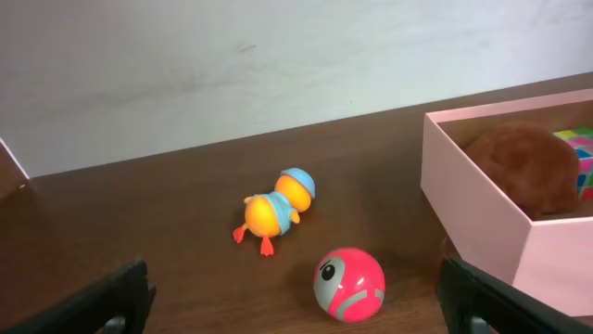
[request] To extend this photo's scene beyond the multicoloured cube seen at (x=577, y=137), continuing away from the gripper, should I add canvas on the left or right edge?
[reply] right
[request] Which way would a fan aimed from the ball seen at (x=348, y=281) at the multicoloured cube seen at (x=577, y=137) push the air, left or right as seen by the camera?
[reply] right
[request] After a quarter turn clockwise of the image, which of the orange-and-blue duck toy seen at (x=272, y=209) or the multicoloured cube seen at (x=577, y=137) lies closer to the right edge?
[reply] the multicoloured cube
